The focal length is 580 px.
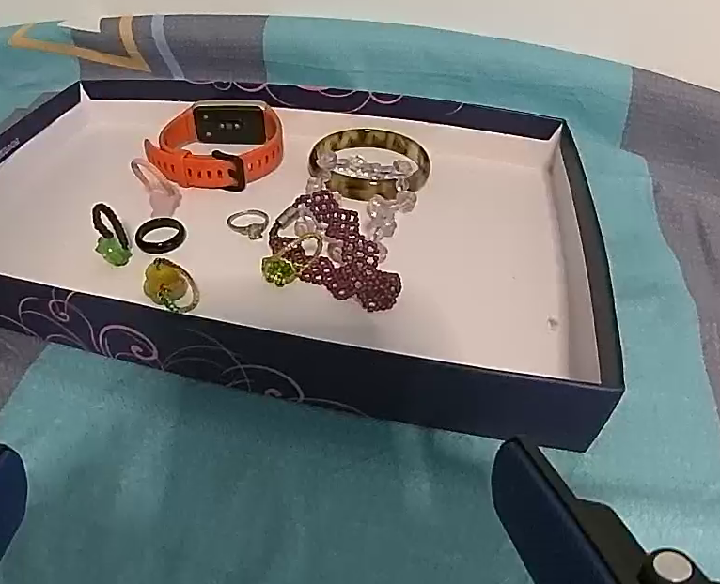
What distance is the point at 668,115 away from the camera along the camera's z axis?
1.108ft

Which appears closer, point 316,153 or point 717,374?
point 717,374

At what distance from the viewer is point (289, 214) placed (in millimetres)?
247

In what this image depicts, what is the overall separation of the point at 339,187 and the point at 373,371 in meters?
0.128

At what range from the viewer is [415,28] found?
0.359 m

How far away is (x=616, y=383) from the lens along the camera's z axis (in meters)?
0.156

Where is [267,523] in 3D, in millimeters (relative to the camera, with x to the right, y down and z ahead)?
(-24, 65, 150)

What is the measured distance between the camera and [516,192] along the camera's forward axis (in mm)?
284

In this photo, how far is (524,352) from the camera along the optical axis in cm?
20.4

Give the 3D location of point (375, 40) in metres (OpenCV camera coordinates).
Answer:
(0.015, -0.167, 0.361)

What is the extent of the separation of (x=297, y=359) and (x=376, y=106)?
0.183 metres

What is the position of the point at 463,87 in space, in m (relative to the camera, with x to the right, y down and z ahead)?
(0.072, -0.133, 0.362)

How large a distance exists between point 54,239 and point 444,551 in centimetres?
21.2

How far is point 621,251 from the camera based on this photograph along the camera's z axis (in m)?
0.251

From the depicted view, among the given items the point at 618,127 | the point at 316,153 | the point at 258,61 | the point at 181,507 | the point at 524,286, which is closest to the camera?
the point at 181,507

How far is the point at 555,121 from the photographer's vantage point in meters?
0.286

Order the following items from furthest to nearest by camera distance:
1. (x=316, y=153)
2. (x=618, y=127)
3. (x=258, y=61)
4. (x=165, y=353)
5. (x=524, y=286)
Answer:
(x=258, y=61)
(x=618, y=127)
(x=316, y=153)
(x=524, y=286)
(x=165, y=353)

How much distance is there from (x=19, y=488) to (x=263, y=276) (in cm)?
14.2

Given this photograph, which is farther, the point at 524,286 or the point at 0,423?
the point at 524,286

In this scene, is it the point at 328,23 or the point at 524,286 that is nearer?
the point at 524,286

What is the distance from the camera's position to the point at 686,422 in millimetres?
180

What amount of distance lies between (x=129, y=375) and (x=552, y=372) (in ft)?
0.487

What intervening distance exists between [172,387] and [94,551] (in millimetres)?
63
